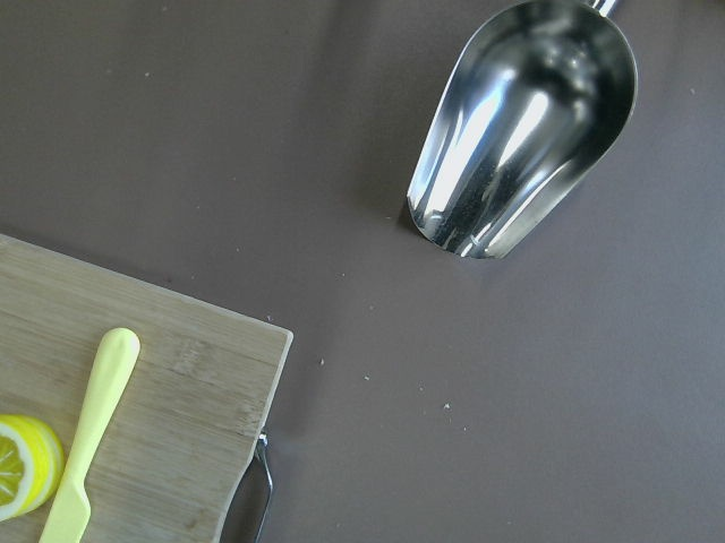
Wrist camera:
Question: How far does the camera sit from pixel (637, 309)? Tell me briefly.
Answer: The depth is 32.2 centimetres.

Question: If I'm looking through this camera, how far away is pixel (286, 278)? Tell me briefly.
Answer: Depth: 32.5 centimetres.

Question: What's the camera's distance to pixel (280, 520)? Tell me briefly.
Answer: Roughly 32.2 centimetres from the viewpoint.

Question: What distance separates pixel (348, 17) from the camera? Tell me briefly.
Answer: 32.6 centimetres or so.

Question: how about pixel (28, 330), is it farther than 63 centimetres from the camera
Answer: No.

